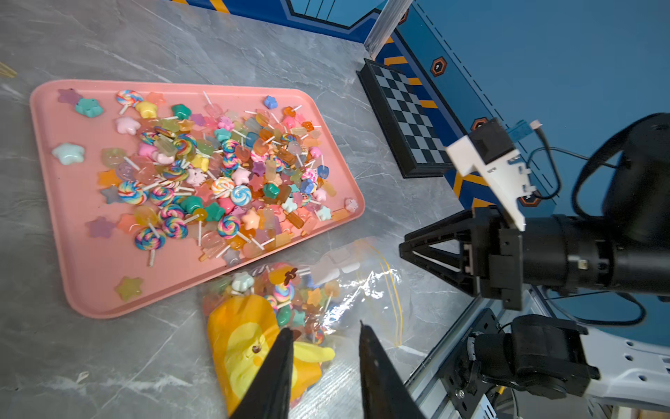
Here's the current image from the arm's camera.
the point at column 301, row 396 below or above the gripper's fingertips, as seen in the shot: below
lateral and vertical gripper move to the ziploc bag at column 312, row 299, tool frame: 1.5 cm left and 10.0 cm down
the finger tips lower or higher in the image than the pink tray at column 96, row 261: lower
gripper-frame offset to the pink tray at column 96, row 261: 22.4 cm left, 5.9 cm down and 11.8 cm forward
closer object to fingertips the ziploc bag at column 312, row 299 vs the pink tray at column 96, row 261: ziploc bag
